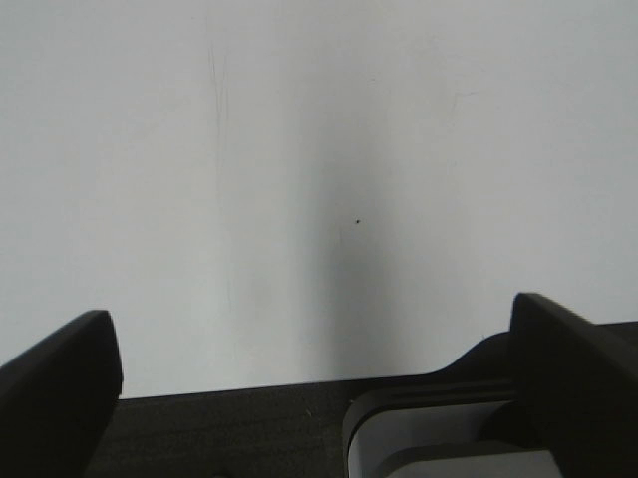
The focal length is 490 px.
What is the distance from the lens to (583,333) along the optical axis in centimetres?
9.6

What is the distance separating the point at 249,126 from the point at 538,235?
23.0 centimetres

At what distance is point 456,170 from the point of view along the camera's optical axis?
0.371 m

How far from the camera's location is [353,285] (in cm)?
36.0

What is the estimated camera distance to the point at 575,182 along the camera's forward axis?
0.372 metres

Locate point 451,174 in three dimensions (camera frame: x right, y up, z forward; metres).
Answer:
(0.101, 0.032, 0.371)

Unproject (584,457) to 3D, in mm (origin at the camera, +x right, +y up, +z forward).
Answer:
(51, -45, 94)

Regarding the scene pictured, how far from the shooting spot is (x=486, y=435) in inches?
13.61

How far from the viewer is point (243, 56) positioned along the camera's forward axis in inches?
14.77

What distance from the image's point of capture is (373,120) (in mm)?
373

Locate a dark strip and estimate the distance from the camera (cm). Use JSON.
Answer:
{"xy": [220, 437], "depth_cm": 84.2}

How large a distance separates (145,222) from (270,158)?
0.338 feet

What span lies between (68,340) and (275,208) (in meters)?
0.267

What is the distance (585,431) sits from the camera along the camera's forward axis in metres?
0.093

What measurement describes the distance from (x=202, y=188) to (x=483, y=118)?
0.219m
